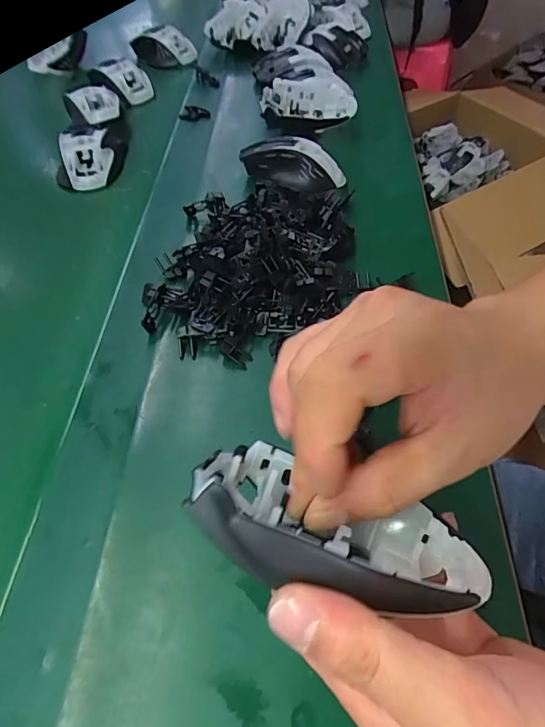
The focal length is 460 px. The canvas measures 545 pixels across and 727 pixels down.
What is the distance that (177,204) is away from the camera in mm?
547

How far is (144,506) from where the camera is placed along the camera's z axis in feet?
0.985

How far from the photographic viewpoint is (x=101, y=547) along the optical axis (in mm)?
283

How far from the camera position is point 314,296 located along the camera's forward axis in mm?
384

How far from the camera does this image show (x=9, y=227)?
1169 millimetres

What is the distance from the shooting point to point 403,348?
0.528 ft

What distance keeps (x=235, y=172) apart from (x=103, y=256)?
894 millimetres

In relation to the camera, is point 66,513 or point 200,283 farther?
point 200,283

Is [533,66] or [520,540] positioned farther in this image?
[533,66]

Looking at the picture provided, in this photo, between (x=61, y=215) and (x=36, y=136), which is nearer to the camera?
(x=36, y=136)

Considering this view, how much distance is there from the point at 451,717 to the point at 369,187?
485 millimetres

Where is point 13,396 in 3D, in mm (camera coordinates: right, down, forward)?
(-854, 110, 1505)

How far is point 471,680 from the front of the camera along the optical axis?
0.132 metres

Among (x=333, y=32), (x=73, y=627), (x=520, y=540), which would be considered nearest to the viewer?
(x=73, y=627)

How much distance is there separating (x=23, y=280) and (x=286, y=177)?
1115mm

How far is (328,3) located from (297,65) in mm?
248

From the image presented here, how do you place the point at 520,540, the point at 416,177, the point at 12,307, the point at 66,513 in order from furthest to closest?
the point at 12,307
the point at 416,177
the point at 520,540
the point at 66,513

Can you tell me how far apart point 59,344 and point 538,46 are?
1.936 meters

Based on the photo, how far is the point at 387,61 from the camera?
73.3 cm

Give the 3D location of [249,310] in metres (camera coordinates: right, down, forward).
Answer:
(-0.019, -0.045, 0.390)

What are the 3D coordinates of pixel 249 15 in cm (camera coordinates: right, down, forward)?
(-3.4, -51.4, 67.4)

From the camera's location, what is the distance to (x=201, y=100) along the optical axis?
0.592m

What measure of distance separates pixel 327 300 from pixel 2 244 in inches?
45.41
